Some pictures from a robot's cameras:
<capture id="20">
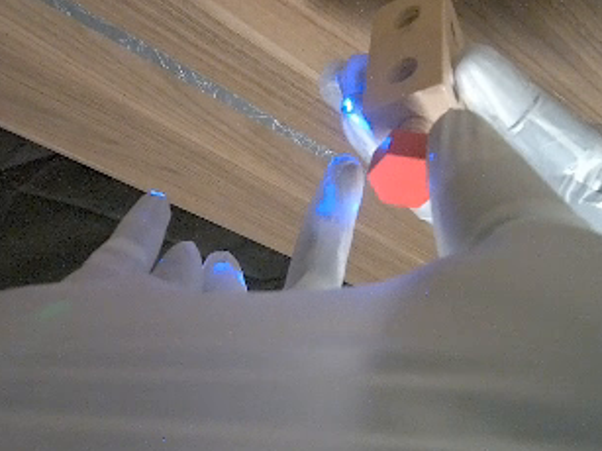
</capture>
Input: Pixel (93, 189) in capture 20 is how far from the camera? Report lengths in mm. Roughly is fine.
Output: 581
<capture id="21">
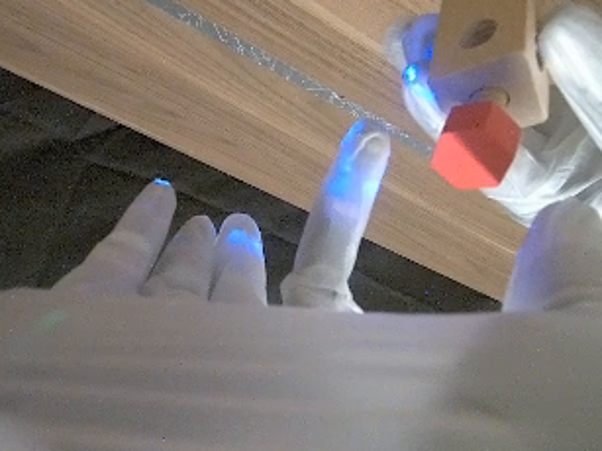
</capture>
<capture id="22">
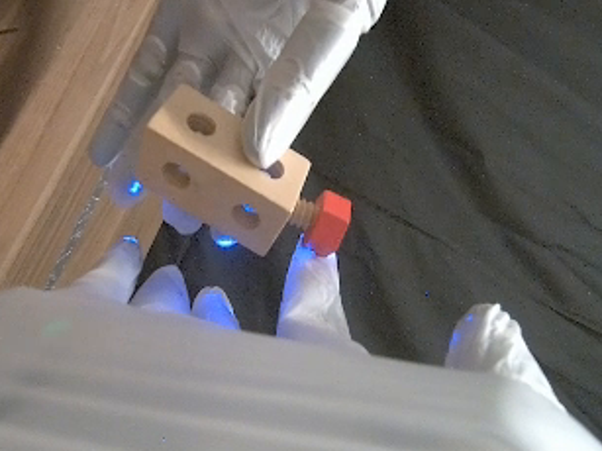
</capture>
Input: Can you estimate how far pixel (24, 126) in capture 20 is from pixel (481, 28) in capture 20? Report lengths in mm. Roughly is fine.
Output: 506
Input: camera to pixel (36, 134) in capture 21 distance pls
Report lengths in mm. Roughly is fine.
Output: 542
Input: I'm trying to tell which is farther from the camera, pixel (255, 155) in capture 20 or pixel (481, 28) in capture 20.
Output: pixel (255, 155) in capture 20
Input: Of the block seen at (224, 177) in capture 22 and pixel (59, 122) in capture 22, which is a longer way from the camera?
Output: pixel (59, 122) in capture 22
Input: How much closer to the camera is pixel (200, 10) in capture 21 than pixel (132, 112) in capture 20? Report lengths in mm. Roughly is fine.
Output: 89
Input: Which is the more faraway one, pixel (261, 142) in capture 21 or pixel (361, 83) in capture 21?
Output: pixel (261, 142) in capture 21
